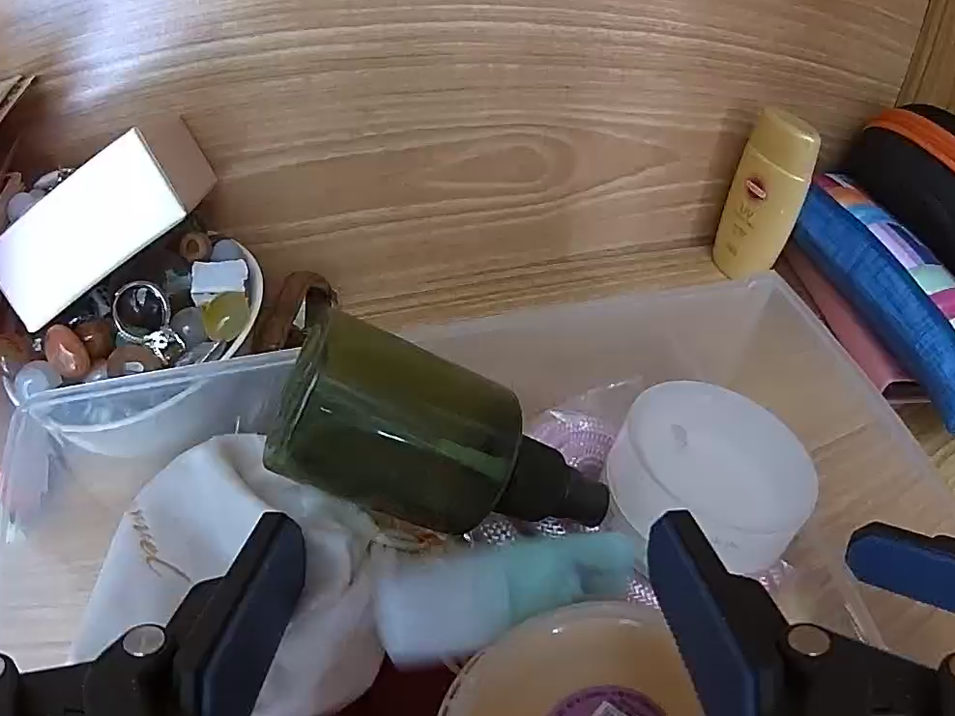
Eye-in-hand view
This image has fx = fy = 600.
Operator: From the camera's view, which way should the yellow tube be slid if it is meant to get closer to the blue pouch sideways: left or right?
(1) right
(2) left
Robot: 1
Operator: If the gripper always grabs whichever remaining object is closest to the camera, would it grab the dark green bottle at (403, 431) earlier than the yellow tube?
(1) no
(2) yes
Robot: 2
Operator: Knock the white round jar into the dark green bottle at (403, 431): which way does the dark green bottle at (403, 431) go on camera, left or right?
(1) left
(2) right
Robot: 1
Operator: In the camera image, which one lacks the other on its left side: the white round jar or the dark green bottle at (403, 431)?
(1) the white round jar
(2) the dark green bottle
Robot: 2
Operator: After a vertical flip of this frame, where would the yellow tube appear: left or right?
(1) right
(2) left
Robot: 1
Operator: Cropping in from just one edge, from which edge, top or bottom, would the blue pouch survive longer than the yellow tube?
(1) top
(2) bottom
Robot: 1
